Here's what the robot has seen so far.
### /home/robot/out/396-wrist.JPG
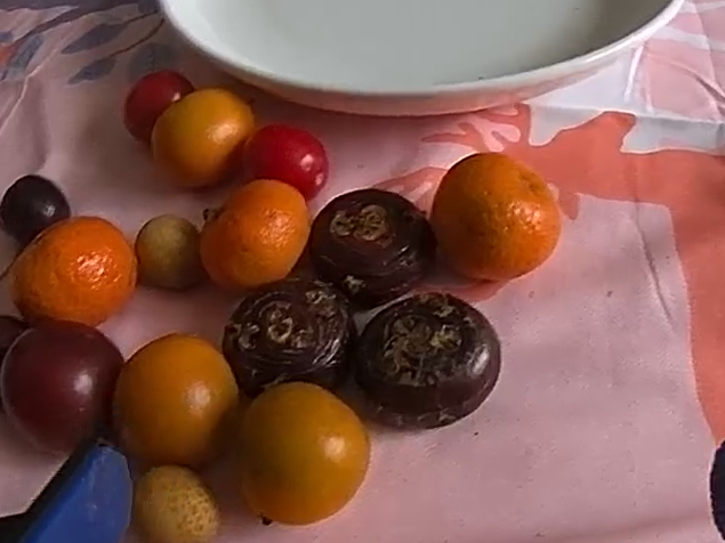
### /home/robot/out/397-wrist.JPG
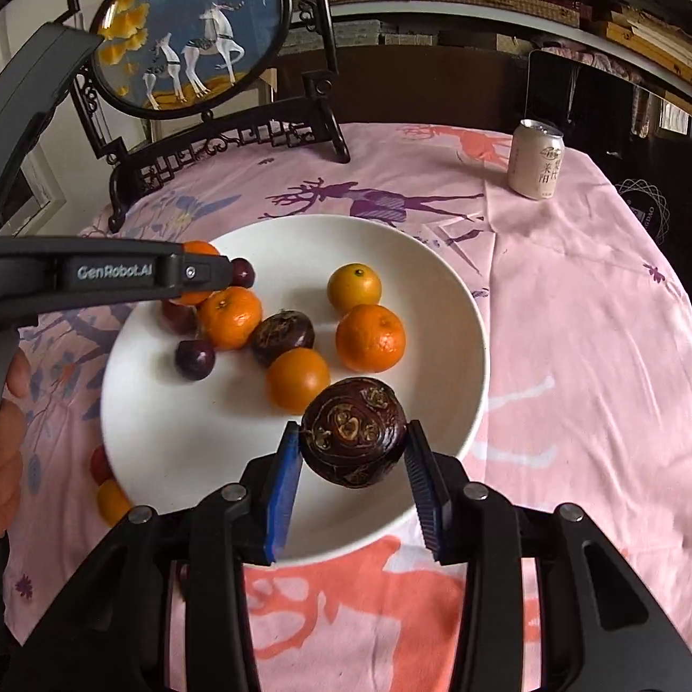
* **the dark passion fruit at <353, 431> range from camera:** 10.8 centimetres
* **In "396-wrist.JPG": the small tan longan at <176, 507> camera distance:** 16.6 centimetres
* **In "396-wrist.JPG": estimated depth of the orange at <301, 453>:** 16.8 centimetres
